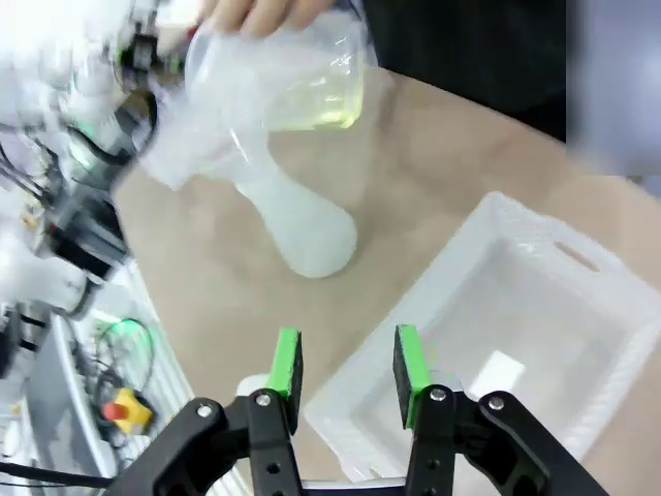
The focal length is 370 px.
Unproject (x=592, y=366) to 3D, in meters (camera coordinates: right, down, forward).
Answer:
(0.255, 0.109, 0.293)

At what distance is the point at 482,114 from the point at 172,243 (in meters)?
0.572

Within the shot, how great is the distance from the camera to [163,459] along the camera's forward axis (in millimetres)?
75

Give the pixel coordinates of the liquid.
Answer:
[319, 109]

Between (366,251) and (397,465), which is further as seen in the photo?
(366,251)

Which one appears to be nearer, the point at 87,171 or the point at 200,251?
the point at 200,251

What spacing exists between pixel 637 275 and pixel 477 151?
0.855ft

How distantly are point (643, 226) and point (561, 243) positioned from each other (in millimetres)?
145

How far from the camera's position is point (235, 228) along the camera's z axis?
1.945 feet

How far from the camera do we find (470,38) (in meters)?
0.427

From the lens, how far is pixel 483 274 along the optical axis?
38.9 cm

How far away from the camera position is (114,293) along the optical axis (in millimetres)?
823

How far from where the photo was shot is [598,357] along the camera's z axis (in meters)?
0.294

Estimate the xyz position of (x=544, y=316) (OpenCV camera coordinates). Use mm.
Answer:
(218, 63, 339)

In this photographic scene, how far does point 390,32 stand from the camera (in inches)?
19.91

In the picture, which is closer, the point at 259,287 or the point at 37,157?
the point at 259,287

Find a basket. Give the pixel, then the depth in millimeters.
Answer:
(578,278), 337 millimeters

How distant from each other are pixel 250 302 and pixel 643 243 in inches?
20.10

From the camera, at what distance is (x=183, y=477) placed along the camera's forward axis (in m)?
0.078
